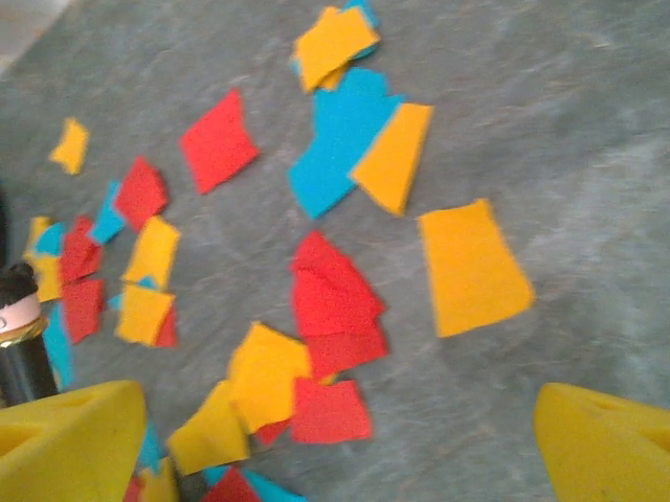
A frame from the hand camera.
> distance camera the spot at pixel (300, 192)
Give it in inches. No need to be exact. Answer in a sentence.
The spot at pixel (300, 192) lies at roughly 11 inches from the camera.
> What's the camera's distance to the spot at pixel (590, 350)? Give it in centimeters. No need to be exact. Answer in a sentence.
The estimated depth of the spot at pixel (590, 350) from the camera is 19 centimeters.
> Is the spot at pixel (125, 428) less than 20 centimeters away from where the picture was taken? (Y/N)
Y
